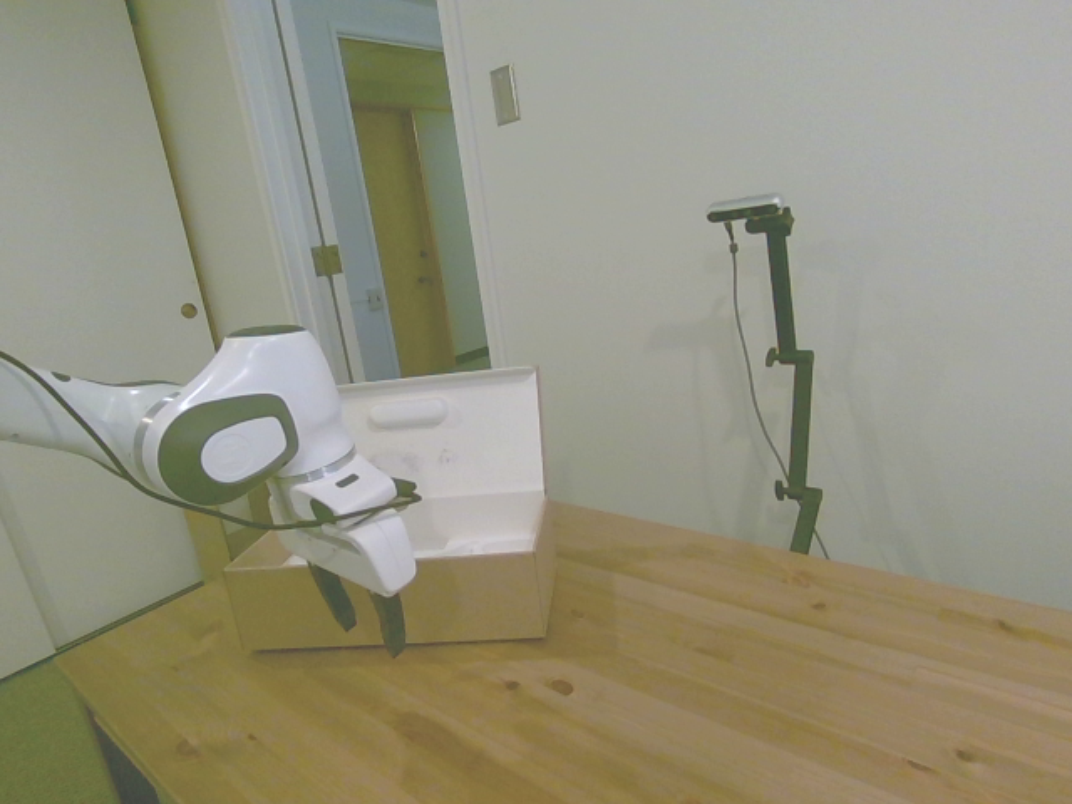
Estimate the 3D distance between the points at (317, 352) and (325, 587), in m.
0.268
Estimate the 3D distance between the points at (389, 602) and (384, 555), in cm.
8.1
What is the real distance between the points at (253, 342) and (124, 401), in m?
0.129
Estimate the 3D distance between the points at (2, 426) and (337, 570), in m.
0.297
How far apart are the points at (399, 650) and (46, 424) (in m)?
0.375
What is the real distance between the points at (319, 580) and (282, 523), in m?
0.074
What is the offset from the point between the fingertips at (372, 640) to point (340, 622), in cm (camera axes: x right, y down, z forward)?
-3.9, -1.5, 1.5
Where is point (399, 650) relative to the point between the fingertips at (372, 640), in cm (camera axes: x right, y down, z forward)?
3.5, -0.2, -3.3
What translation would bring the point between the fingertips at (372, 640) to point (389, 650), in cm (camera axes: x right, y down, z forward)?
2.8, -0.6, -4.4
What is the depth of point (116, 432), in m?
0.560
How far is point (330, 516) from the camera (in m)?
0.580
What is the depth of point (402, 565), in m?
0.605
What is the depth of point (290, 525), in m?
0.695
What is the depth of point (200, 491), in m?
0.516
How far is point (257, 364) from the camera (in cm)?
55.8
